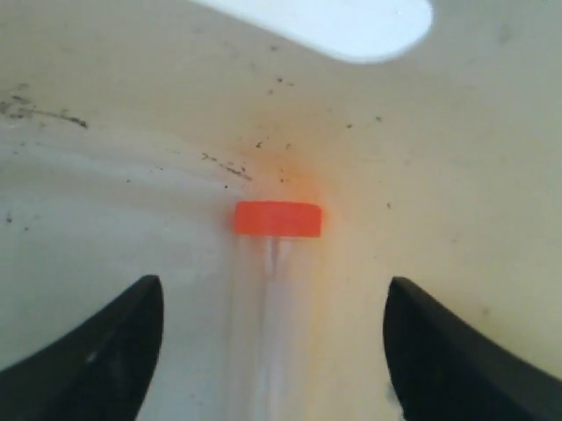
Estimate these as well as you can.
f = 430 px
the orange-capped tube at pixel (274, 258) left/right from fingers: left by 0.1cm
remaining end effector advance to the orange-capped tube at pixel (274, 258): 5.0cm
